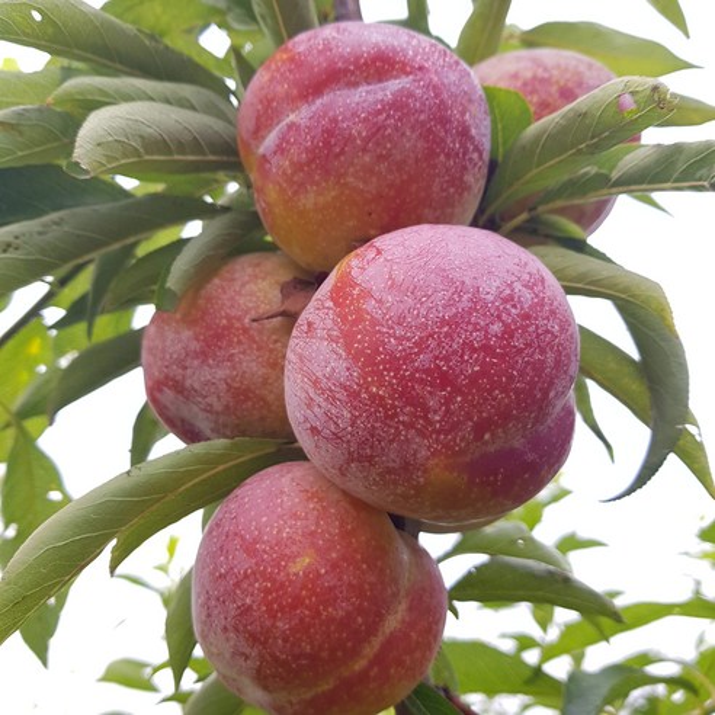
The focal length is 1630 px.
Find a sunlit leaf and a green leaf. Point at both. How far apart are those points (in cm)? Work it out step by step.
Sunlit leaf: at (576, 138), depth ≈ 36.4 cm
Green leaf: at (645, 339), depth ≈ 38.2 cm
Difference across the image ≈ 4.8 cm
Depth difference = 38.2 − 36.4 = 1.8 cm
Total distance = √(difference across the image² + depth difference²) = √(4.8² + 1.8²) = 5.1 cm
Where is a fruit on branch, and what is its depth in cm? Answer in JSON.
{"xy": [435, 374], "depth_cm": 32.3}
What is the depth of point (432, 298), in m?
0.328
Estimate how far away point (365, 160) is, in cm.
35.5
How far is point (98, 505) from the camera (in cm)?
35.3
